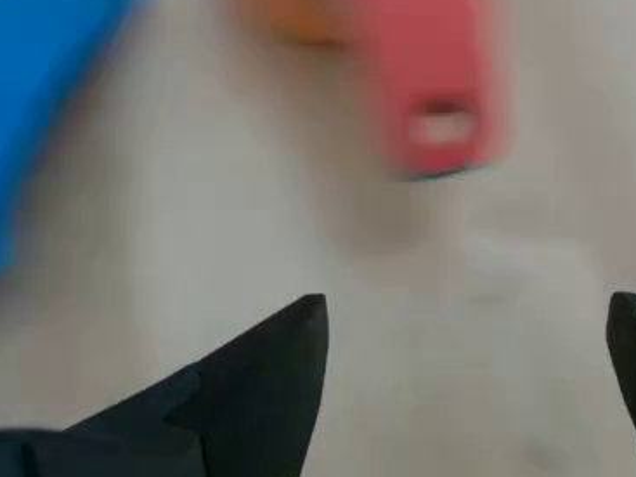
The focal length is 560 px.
[request] I'd like the distance from the camera to point [522, 28]. Report lengths in cm. No need to be exact. Use a full sentence.
[reply] The distance from the camera to point [522, 28] is 20 centimetres.
[request] How far does the camera sit from point [593, 457], in cm? No need to be exact. Use a full sentence.
[reply] The distance between the lens and point [593, 457] is 16 centimetres.
[request] Report the depth value at point [51, 184]. Report lengths in cm. No need to be exact. Use a full sentence.
[reply] The depth at point [51, 184] is 17 centimetres.
[request] What's the depth of point [493, 470] in this frame, in cm? No need to be exact. Use a full sentence.
[reply] Relative to the camera, point [493, 470] sits at a depth of 15 centimetres.
[request] how far between point [51, 184] and point [217, 118]
Report lengths in cm. No need to be exact. Use a full sentence.
[reply] A straight line from point [51, 184] to point [217, 118] would be 5 centimetres long.
[request] How far does point [200, 288] lie from the point of view of this shot, in cm? No need to be exact. Use a full sentence.
[reply] Measured from the camera, point [200, 288] is 17 centimetres away.
[request] Say the depth of point [200, 283]. Report lengths in cm. No need to be exact. Use a full sentence.
[reply] The picture puts point [200, 283] at a depth of 17 centimetres.
